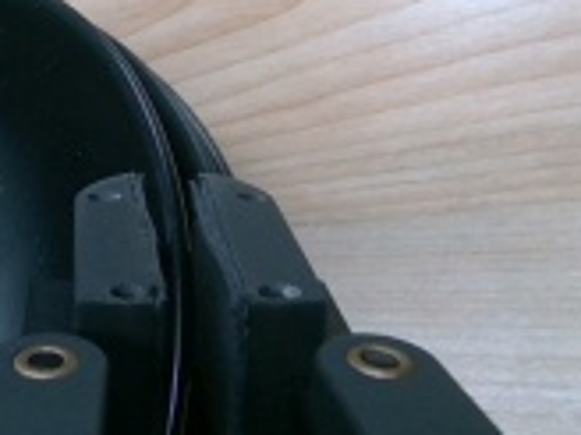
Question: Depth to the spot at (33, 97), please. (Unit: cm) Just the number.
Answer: 15.7

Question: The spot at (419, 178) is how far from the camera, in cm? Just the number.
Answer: 16.4

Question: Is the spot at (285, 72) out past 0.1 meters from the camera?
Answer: yes

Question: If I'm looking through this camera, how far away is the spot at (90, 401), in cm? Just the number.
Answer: 6.3

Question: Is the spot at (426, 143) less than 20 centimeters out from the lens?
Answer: yes

